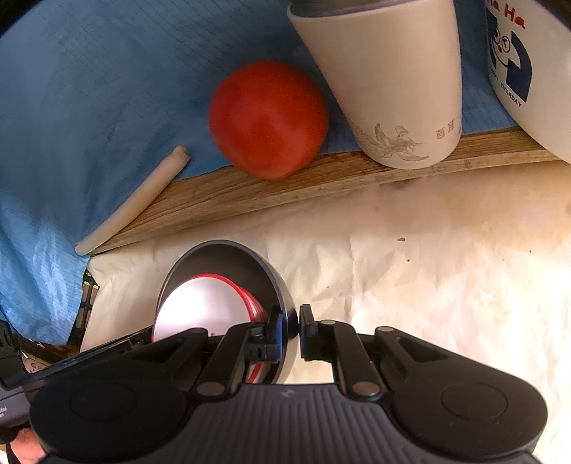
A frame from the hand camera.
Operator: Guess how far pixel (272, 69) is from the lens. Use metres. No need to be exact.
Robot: 0.11 metres.
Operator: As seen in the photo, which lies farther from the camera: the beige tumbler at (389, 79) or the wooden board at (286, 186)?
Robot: The wooden board.
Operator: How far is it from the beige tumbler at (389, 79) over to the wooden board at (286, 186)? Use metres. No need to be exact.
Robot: 0.10 metres.
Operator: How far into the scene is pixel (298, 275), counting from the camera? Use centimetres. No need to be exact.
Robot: 21 centimetres.
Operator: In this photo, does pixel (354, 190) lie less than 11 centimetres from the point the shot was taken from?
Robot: No.
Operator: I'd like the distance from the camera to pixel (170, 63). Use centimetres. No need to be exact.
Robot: 12 centimetres.
